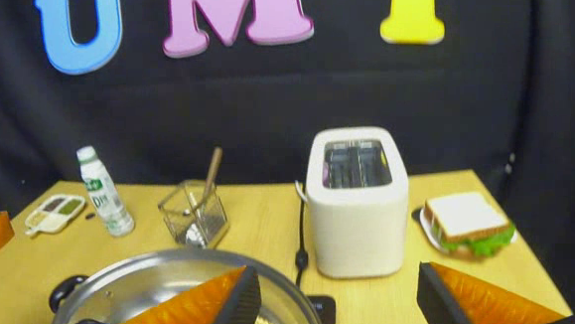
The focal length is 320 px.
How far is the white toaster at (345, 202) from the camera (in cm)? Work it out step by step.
Physical size ~ 12.3 cm
Opposite edges: (306, 202), (408, 202)
Size in pixels = 408 - 306 = 102 px
Depth = focal length * physical size / size in pixels = 320 * 12.3 / 102 = 38.6 cm
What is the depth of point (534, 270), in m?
0.377
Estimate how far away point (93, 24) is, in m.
0.614
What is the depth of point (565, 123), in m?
0.720
